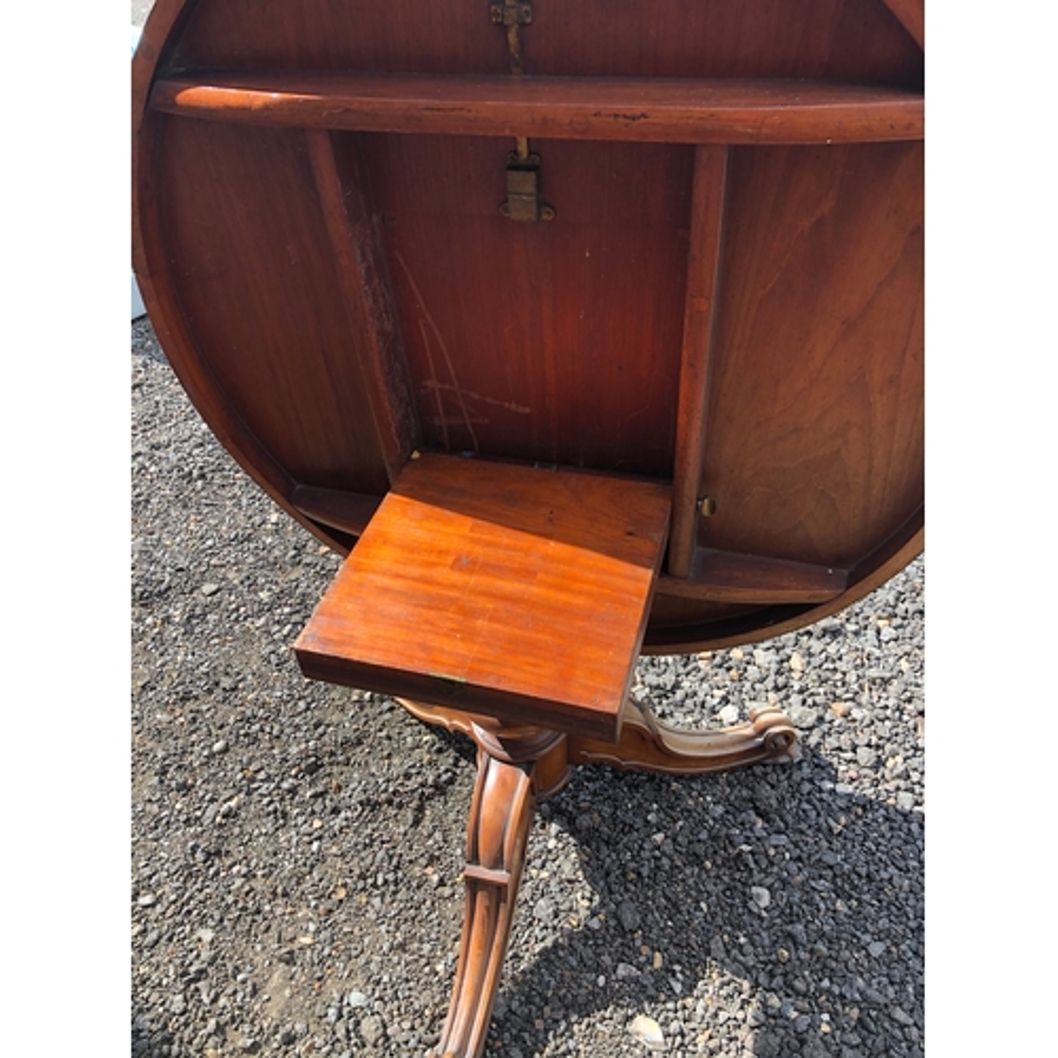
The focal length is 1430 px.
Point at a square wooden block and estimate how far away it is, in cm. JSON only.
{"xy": [498, 591], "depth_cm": 146.0}
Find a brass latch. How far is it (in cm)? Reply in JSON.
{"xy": [525, 191], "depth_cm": 135.6}
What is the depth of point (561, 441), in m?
1.601
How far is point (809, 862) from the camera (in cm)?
210.9
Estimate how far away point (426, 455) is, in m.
1.633
